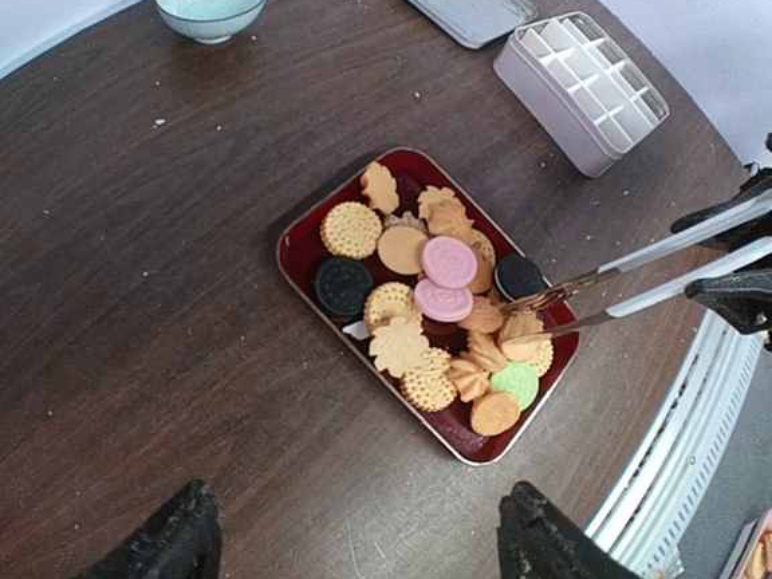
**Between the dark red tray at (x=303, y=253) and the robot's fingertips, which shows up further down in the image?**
The robot's fingertips.

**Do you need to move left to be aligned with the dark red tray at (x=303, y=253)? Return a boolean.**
true

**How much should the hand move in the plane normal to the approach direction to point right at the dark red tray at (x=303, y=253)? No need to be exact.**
Left 4cm, down 4cm.

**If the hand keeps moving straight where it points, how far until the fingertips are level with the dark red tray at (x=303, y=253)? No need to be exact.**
Roughly 26cm.

